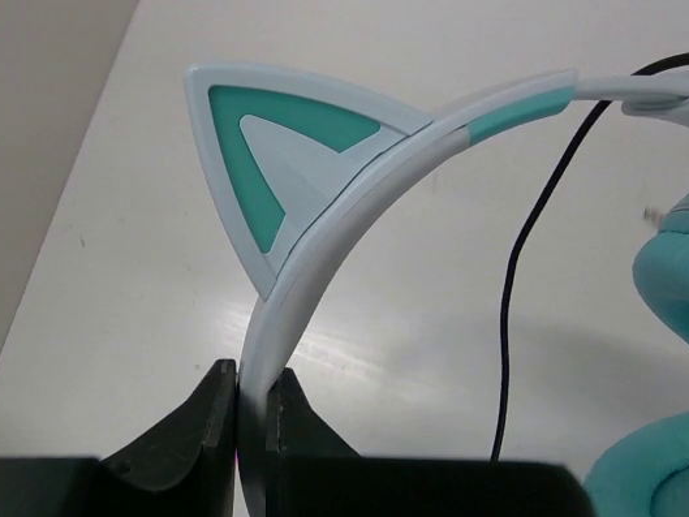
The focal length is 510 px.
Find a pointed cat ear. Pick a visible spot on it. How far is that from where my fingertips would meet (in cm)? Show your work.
Where the fingertips would meet: at (255, 374), depth ~ 14.9 cm
Pointed cat ear: at (285, 137), depth ~ 10.5 cm
Ahead = object depth - fingertip depth = 10.5 - 14.9 = -4.4 cm
Right of the fingertips ~ 0.8 cm
Down from the fingertips ~ -5.4 cm
Total distance = sqrt(ahead**2 + right**2 + down**2) = sqrt((-4.4)**2 + 0.8**2 + (-5.4)**2) = 7.0 cm
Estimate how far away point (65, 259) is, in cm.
52.4
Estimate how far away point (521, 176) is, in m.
0.427
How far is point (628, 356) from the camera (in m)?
0.383
